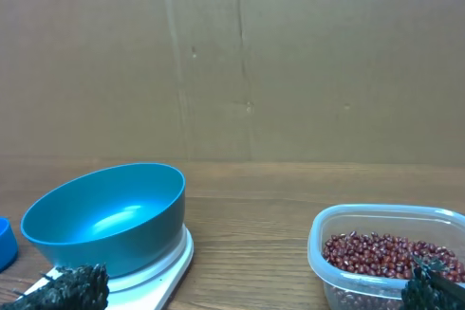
How far should the fingers shift up or down, in the wrist frame, to be in line with the white scale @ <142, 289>? -> 173 millimeters down
left or right for the white scale -> left
The deep blue bowl @ <106, 219>: nearer than 200 millimeters to the end effector's fingertips? Answer yes or no. -> no
Ignoring left-right and up-down, how far ahead of the fingers along the gripper's axis is the white scale? -> 163 millimeters
